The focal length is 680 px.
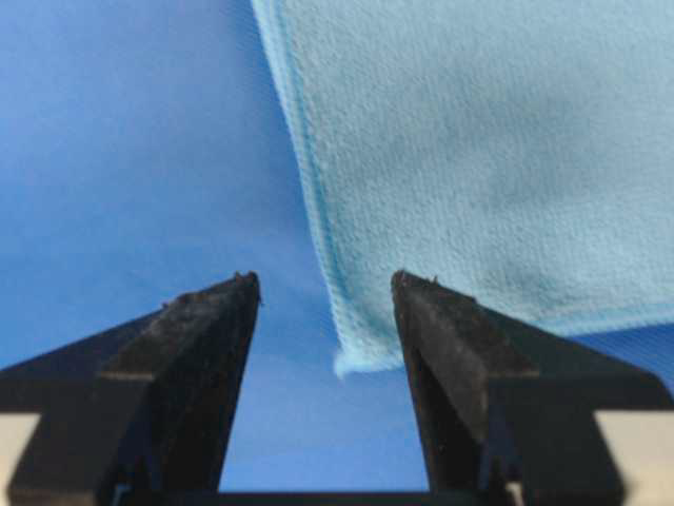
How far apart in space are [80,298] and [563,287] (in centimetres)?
15.1

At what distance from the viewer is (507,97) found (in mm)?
192

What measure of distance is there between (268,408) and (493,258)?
0.08 metres

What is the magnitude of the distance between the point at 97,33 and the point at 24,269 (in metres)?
0.08

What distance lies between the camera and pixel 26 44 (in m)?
0.21

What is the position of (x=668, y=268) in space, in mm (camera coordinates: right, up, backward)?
(94, -2, -192)

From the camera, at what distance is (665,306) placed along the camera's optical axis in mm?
193

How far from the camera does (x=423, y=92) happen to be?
0.637ft

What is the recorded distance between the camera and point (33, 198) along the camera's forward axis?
22.2 cm

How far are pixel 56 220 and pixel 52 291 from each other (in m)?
0.02

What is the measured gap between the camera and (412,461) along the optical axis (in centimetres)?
20.9

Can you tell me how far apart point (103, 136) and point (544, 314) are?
14.5 centimetres

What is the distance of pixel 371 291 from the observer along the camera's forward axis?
0.20 m

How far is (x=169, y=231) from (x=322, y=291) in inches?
2.04

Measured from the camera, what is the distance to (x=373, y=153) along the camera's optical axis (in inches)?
7.79

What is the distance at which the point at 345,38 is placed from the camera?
19.5cm

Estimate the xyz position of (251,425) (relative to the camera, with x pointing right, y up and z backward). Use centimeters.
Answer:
(-2.6, -5.2, -21.8)

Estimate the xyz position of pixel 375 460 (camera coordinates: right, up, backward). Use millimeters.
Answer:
(13, -61, -211)
